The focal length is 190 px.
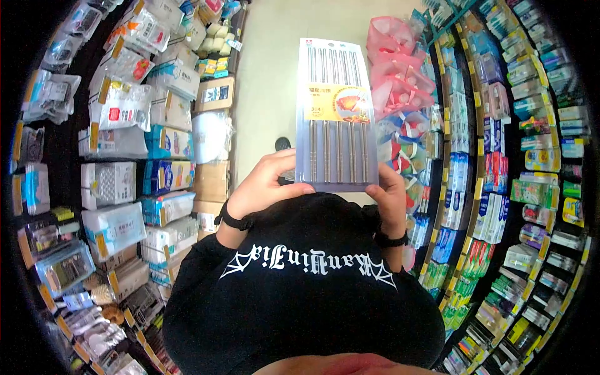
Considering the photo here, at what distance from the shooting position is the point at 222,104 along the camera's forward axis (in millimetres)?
1148

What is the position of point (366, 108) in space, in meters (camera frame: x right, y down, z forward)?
(0.092, -0.119, 0.258)

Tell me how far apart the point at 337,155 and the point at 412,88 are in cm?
119.7

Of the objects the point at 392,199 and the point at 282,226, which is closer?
the point at 392,199

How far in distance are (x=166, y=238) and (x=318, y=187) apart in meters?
0.894

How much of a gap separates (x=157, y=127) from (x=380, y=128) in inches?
54.46

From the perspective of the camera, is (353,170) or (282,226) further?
(282,226)

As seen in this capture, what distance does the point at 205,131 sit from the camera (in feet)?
3.689

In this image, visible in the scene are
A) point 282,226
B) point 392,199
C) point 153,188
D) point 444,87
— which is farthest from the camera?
point 444,87

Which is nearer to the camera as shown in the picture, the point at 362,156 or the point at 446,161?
the point at 362,156

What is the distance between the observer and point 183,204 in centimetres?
89.0

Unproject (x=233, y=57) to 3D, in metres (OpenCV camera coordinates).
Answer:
(-0.543, -1.001, 1.136)

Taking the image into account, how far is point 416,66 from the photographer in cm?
101.0

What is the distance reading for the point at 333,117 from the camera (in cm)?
25.3

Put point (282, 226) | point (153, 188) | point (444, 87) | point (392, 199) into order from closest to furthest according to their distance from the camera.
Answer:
1. point (392, 199)
2. point (282, 226)
3. point (153, 188)
4. point (444, 87)

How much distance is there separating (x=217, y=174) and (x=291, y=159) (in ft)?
3.533

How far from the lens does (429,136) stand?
3.666 feet

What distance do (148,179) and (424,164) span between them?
5.314 ft

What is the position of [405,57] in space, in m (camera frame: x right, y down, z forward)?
(0.721, -0.934, 0.993)

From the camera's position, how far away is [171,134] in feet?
2.586

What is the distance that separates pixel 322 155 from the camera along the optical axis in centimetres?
25.3

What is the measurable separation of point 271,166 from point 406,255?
52.74 inches

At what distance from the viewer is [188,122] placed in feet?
3.079
